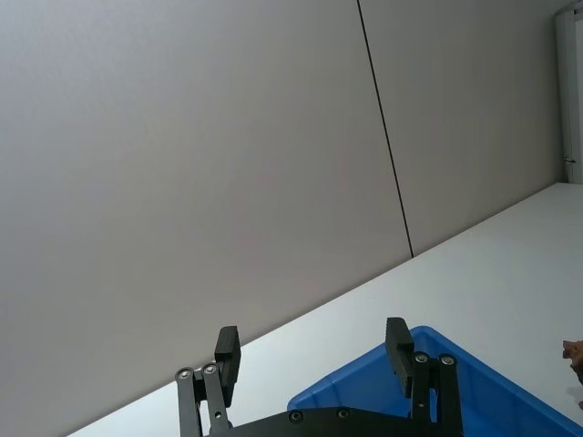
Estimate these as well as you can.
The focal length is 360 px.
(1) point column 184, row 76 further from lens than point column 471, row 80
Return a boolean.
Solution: False
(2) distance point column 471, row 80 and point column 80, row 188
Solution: 67.8 cm
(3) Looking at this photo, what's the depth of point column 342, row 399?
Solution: 37.2 cm
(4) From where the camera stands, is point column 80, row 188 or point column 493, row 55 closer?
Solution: Point column 80, row 188
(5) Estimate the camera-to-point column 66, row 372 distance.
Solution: 49.7 cm
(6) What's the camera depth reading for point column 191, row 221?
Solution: 52.6 cm
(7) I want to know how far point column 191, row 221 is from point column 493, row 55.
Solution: 62.9 cm
